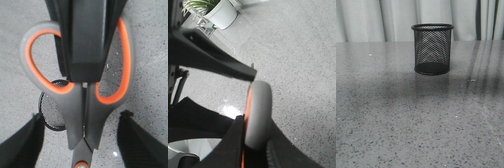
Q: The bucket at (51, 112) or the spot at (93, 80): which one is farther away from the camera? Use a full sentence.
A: Between the bucket at (51, 112) and the spot at (93, 80), the object deeper in the scene is the bucket at (51, 112).
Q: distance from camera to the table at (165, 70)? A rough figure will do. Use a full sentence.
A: The table at (165, 70) has a depth from the camera of 31 cm.
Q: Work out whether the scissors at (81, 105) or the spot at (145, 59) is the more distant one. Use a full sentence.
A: Comparing the spot at (145, 59) and the scissors at (81, 105), the more distant object is the spot at (145, 59).
